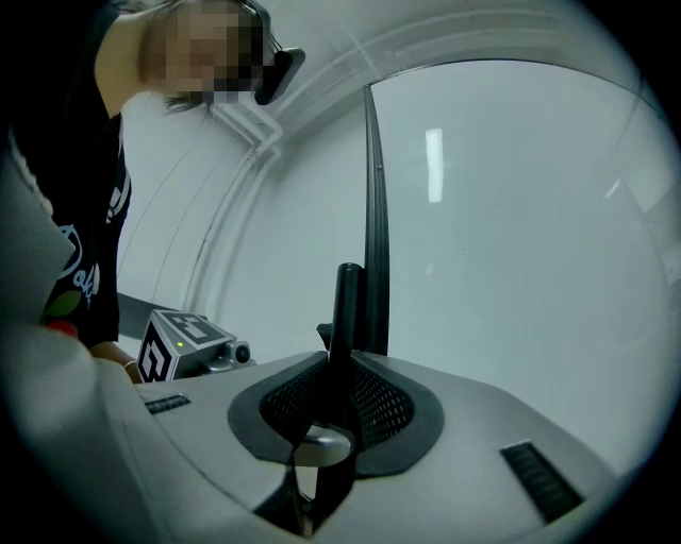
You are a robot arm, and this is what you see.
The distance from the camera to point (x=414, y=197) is 0.628 m.
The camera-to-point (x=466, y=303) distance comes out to 0.410 m.
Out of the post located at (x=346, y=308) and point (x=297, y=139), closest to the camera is the post located at (x=346, y=308).
